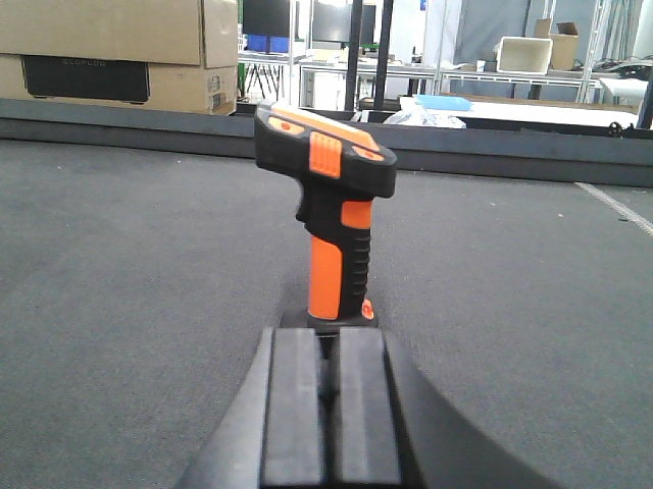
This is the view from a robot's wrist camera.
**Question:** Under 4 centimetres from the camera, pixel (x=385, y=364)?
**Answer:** No.

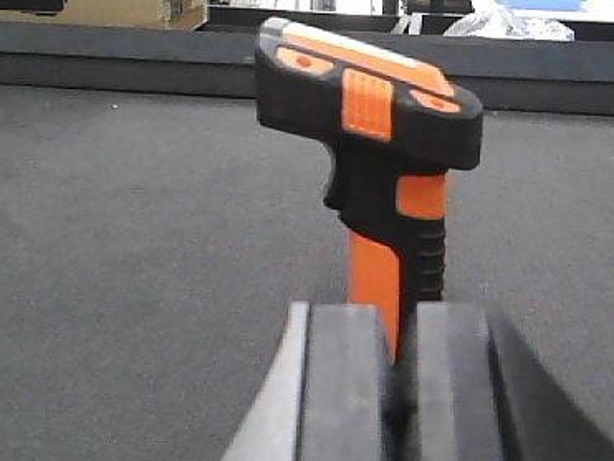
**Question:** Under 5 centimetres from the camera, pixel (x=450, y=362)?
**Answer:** No.

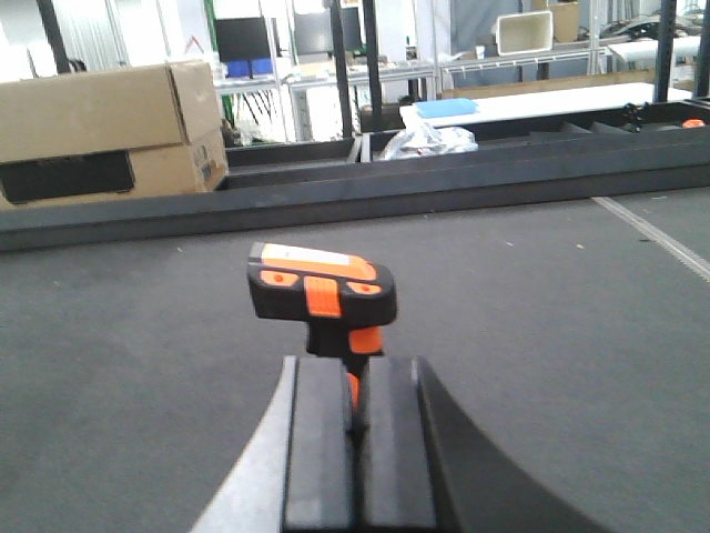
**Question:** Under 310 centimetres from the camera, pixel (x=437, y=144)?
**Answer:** Yes.

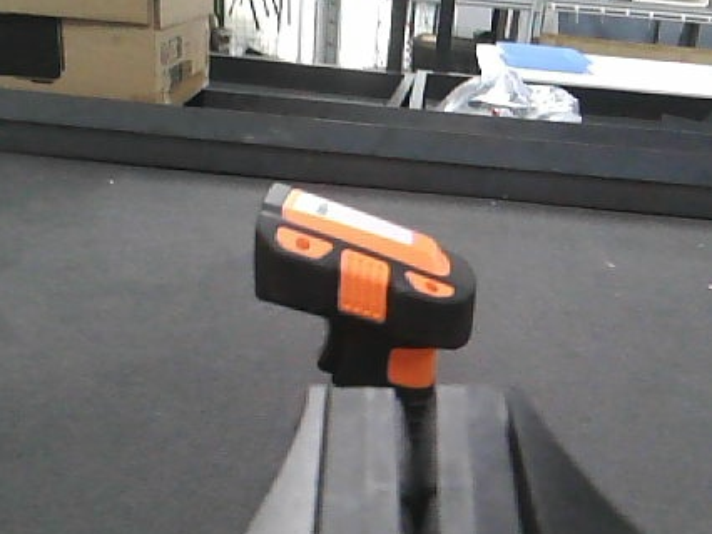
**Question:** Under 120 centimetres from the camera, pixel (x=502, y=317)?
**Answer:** Yes.

